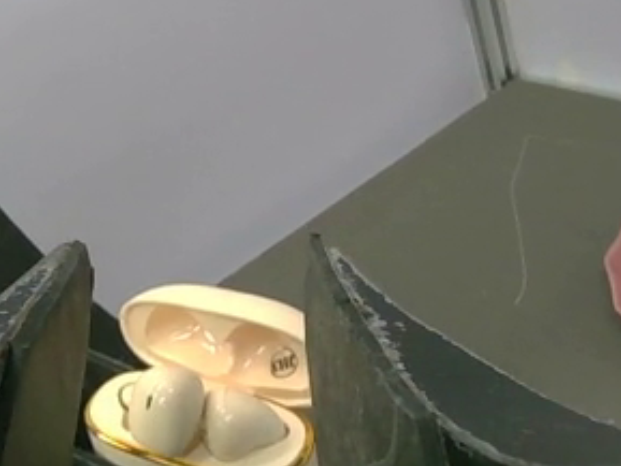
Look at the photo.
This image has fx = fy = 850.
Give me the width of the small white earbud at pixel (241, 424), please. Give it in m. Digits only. 0.014
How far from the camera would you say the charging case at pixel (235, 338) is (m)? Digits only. 0.189
